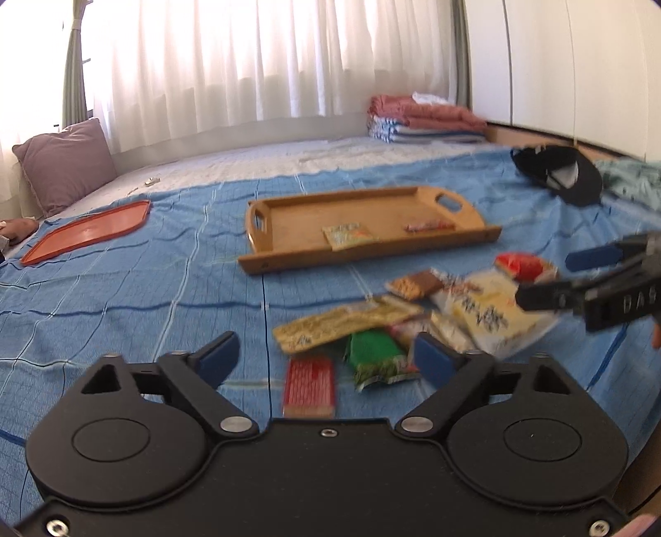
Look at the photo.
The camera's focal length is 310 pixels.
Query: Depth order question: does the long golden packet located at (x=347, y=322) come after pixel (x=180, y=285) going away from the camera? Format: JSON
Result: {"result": false}
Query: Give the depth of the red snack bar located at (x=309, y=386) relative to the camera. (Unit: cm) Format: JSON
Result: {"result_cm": 20.9}
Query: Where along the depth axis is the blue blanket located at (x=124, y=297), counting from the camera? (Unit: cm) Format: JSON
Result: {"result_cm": 32.7}
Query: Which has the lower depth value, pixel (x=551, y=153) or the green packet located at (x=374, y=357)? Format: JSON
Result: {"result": "green packet located at (x=374, y=357)"}
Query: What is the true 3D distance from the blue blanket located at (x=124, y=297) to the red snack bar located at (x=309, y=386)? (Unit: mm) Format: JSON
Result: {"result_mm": 276}
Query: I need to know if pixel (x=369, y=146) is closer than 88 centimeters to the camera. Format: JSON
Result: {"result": false}
